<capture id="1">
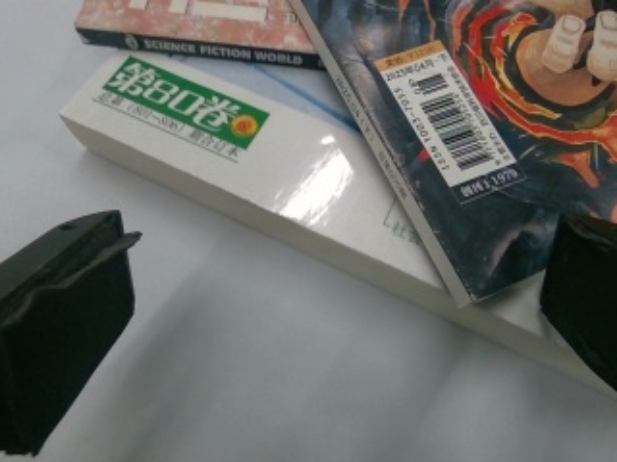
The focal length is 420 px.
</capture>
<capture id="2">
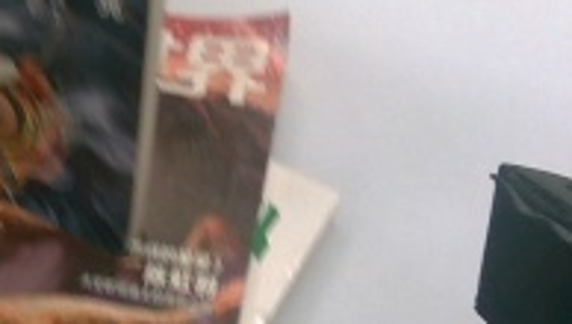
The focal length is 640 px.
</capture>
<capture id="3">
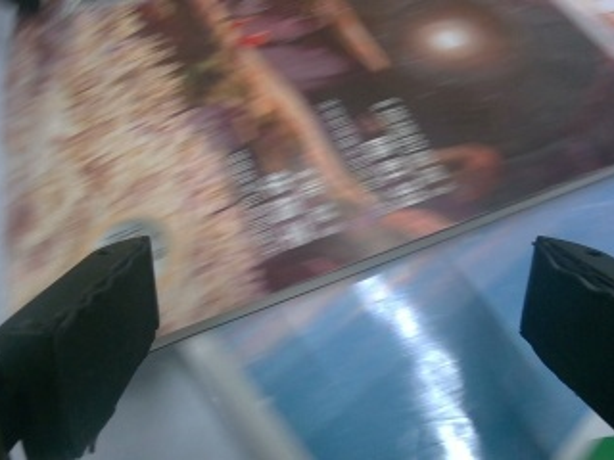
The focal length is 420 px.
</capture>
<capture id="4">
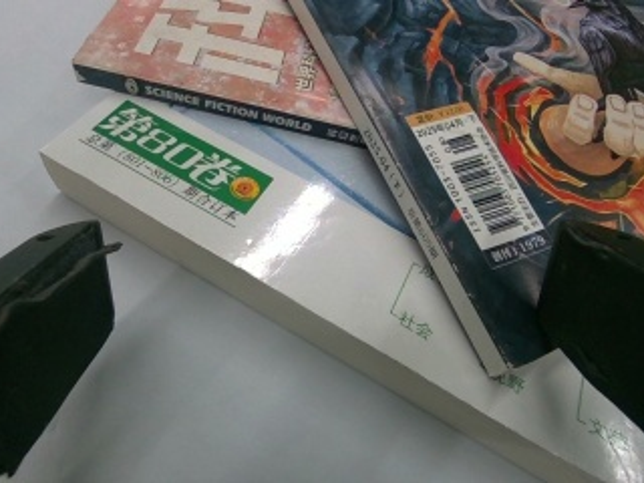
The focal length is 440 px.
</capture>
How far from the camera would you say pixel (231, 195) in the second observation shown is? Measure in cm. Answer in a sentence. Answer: The distance between the camera and pixel (231, 195) in the second observation shown comes out to 24.7 cm.
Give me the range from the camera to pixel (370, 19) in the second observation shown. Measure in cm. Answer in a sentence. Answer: Seen from the camera, pixel (370, 19) in the second observation shown lies at a depth of 37.0 cm.
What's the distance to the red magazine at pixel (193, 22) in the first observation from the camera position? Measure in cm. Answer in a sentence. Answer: Seen from the camera, the red magazine at pixel (193, 22) in the first observation lies at a depth of 12.3 cm.
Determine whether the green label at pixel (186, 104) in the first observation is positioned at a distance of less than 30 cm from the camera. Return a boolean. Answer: true
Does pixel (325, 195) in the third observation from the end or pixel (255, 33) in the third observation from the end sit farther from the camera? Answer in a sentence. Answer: Ranking pixel (325, 195) in the third observation from the end and pixel (255, 33) in the third observation from the end by depth, the farther comes out as pixel (255, 33) in the third observation from the end.
